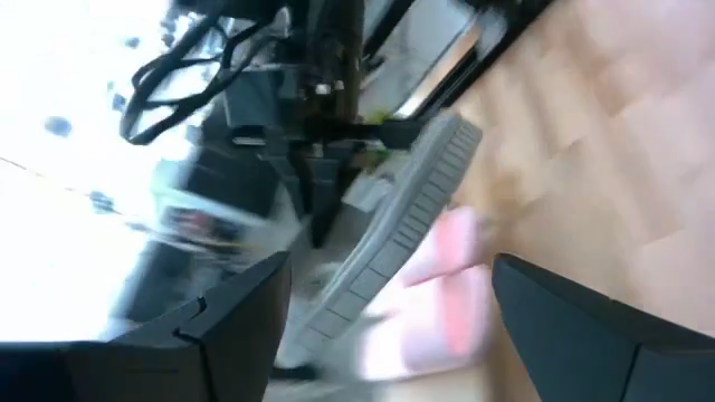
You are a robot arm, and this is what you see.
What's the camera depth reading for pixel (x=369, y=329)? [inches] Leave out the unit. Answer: 21.4
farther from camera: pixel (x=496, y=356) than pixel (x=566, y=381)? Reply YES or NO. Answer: YES.
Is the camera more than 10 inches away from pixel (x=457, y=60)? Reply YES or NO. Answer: YES.
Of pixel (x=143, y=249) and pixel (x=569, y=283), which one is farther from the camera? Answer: pixel (x=143, y=249)
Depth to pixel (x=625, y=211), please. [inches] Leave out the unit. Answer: 14.1
